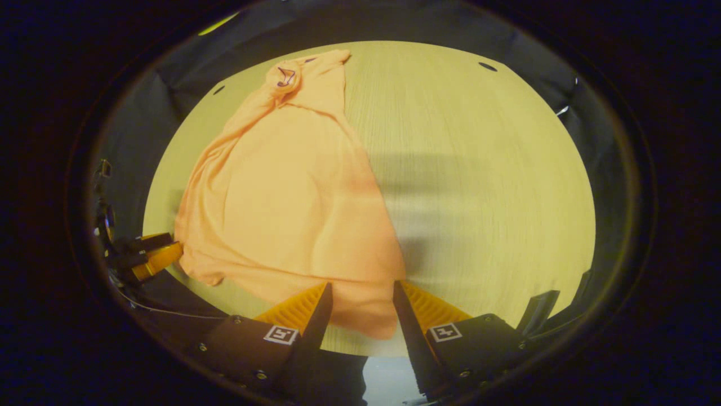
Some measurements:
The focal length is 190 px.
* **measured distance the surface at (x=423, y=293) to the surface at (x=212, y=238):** 23.7 centimetres.
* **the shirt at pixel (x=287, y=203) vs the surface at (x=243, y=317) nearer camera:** The surface at (x=243, y=317).
